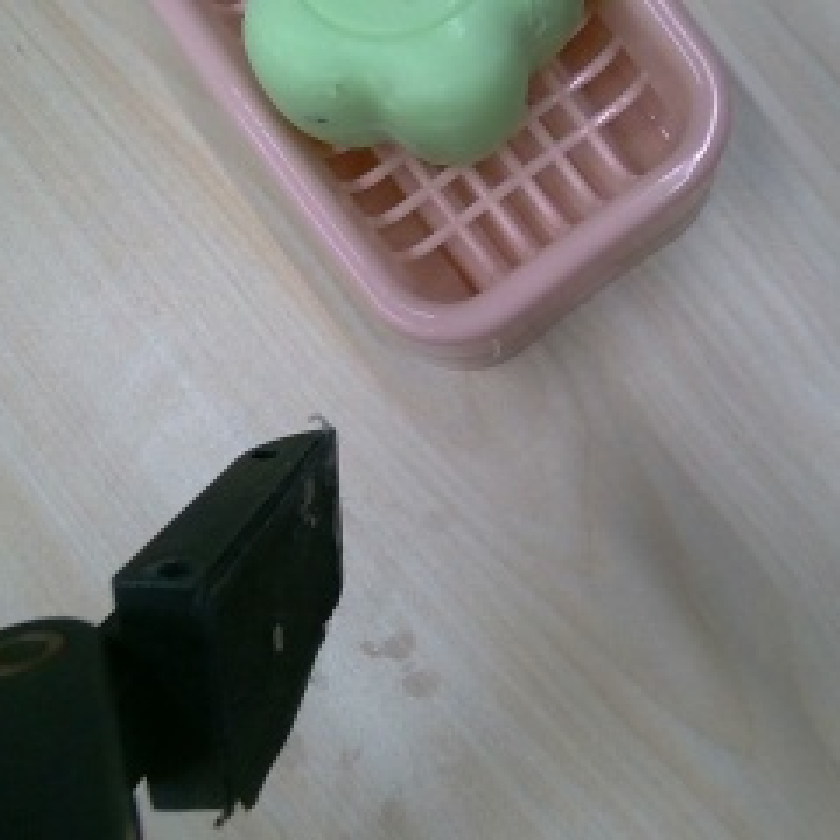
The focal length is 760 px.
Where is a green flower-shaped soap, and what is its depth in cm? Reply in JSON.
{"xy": [404, 71], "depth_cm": 13.2}
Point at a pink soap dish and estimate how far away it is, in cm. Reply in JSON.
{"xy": [474, 250], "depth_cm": 16.6}
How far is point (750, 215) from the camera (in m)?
0.178
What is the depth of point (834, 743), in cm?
17.4
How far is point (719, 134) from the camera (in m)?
0.147
